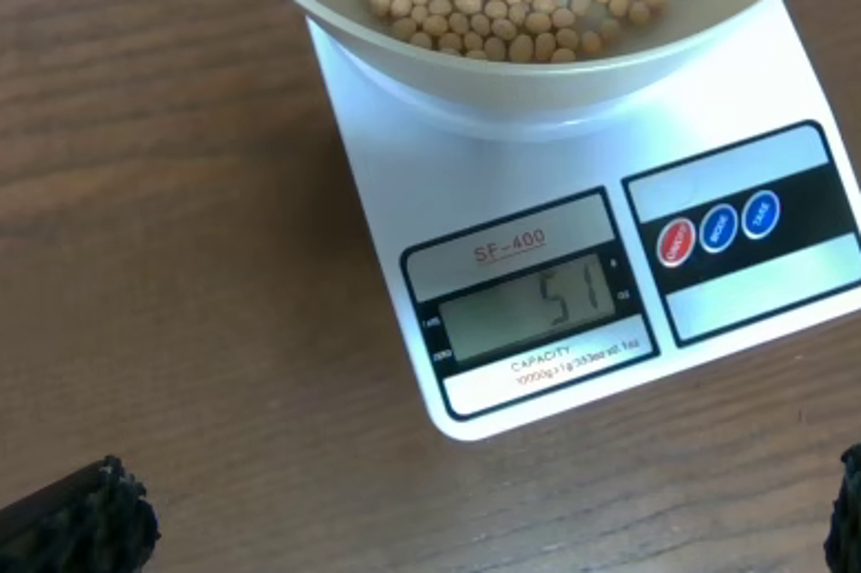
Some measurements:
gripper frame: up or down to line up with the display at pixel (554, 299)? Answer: It's down.
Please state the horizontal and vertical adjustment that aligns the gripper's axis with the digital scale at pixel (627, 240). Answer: Shift 0.043 m right and 0.022 m down.
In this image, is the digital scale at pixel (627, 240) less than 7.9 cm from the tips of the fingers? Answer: No.
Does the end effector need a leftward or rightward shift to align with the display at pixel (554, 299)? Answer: That's right.
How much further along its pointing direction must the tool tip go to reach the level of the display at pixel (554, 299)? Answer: 0.122 m more.
